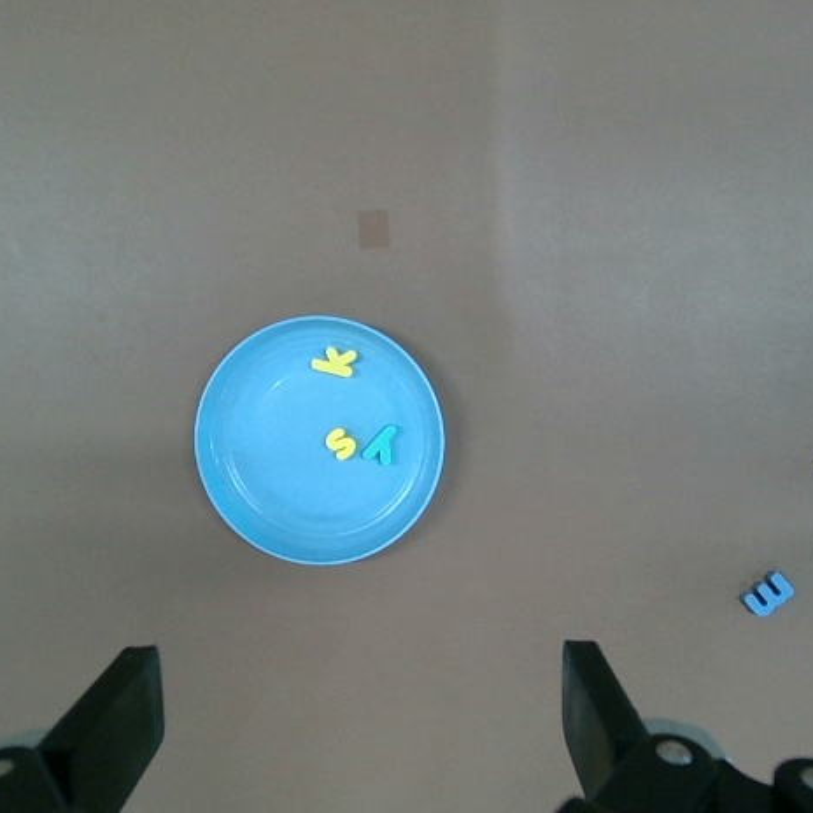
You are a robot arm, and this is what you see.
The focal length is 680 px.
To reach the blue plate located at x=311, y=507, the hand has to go left.
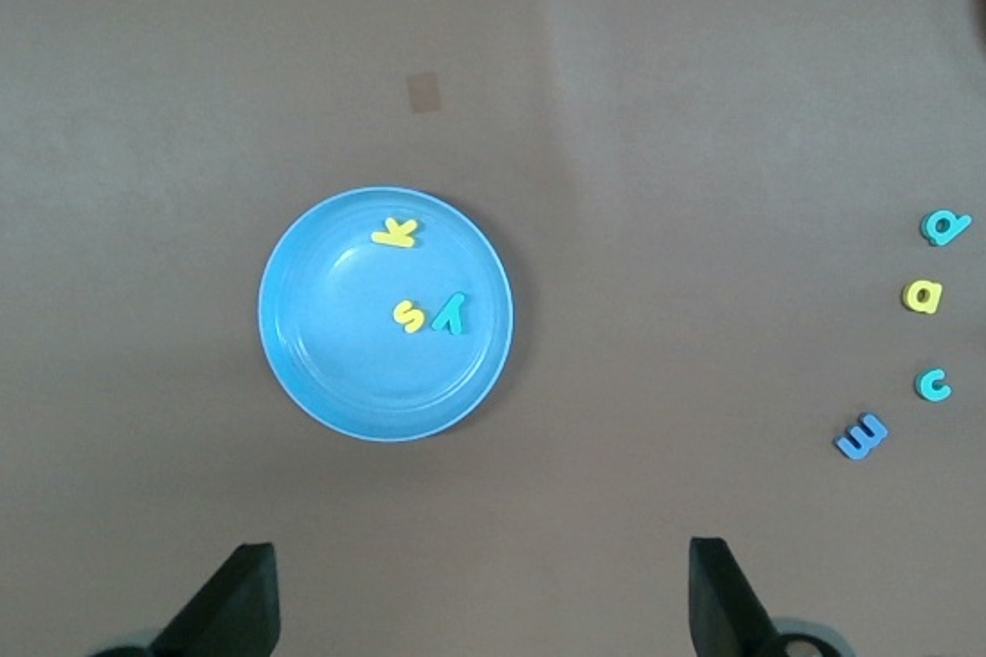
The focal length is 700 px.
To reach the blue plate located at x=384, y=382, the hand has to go left.
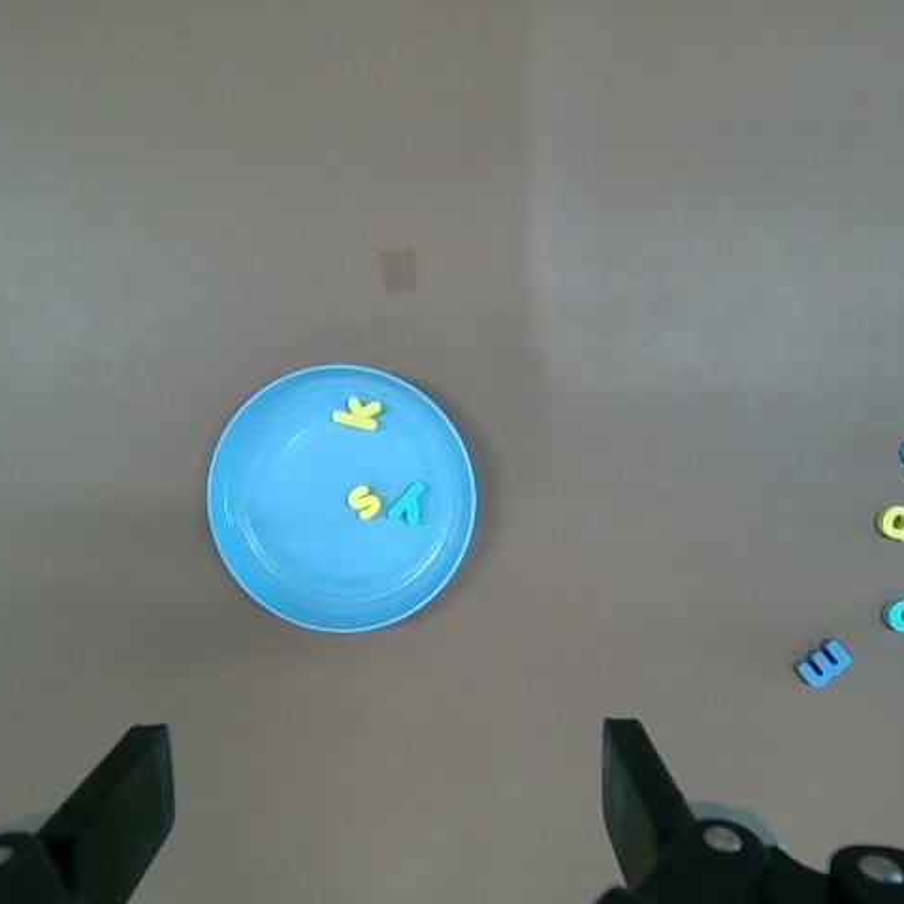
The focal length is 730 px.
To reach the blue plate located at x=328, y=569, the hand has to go left.
